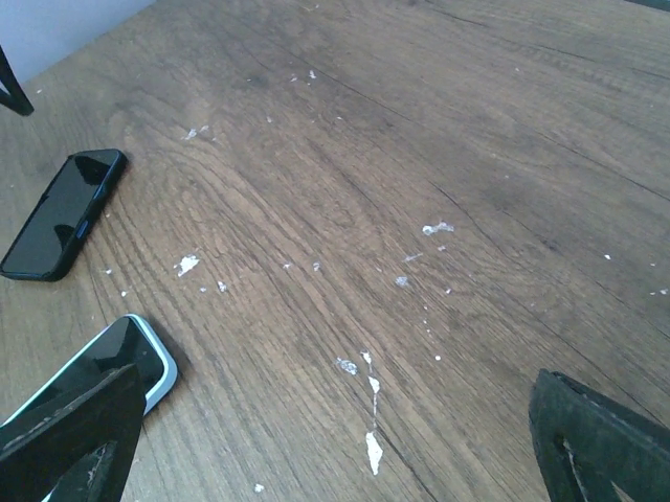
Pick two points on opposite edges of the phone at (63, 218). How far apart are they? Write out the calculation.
Physical span ≈ 15.3 cm
Edges: (26, 280), (106, 149)
Span in the image = √((106 − 26)² + (280 − 149)²) = 153 px
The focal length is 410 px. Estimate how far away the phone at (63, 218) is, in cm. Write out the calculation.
Distance = focal length × physical span / span in the image = 410 × 15.3 / 153 = 41.0 cm
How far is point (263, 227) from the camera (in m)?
0.332
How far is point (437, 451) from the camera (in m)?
0.218
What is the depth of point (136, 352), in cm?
28.3
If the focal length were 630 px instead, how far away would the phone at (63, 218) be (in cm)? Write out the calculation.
Distance = focal length × physical span / span in the image = 630 × 15.3 / 153 = 63.0 cm
